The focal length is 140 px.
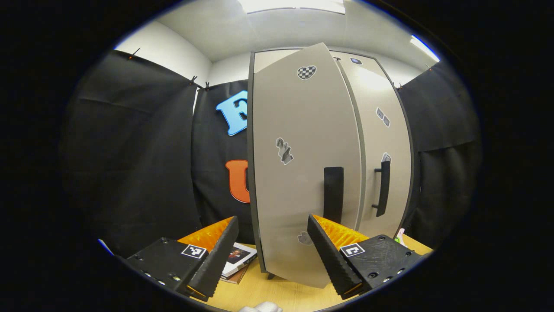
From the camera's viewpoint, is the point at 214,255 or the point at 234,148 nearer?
the point at 214,255

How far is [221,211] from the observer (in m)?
0.76

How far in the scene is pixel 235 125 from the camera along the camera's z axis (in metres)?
0.81

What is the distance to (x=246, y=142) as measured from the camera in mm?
799

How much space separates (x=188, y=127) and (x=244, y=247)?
846 mm

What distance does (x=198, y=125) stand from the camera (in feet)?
2.56

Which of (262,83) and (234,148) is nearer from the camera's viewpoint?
(262,83)

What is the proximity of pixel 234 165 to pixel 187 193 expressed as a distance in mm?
358

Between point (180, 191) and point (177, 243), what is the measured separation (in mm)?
763

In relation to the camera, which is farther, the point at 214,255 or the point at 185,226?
the point at 185,226

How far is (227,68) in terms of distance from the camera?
3.721 feet

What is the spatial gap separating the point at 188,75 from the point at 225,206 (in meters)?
1.35

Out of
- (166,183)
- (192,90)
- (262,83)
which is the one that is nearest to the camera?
(262,83)

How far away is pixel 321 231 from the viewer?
0.350 ft

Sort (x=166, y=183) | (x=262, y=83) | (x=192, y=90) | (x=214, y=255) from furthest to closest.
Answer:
1. (x=192, y=90)
2. (x=166, y=183)
3. (x=262, y=83)
4. (x=214, y=255)

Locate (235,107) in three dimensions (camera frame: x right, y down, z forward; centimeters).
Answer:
(-26.3, -36.6, 80.1)

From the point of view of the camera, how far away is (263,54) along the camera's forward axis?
33.5cm

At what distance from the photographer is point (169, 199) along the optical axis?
557 mm

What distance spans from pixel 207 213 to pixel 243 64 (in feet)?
5.21

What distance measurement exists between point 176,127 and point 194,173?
343 mm

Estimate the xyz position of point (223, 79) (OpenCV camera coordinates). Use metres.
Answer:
(-0.535, -0.906, 1.125)

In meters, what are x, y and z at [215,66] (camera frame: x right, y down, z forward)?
(-0.717, -1.220, 1.158)

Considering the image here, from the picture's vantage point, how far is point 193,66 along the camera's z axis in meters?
0.91
